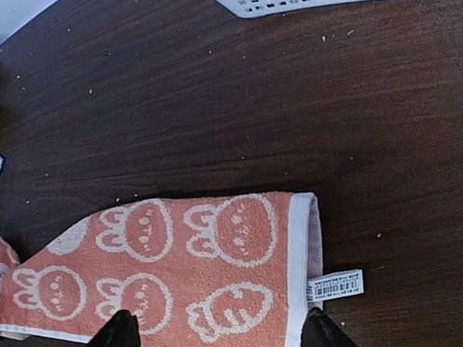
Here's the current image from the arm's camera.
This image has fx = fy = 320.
(1) Horizontally, does moving the gripper right lead away from the white label?
Solution: No
(2) The white label: which way does the orange towel at x=211, y=272 have to move to get there, right or left?
Solution: right
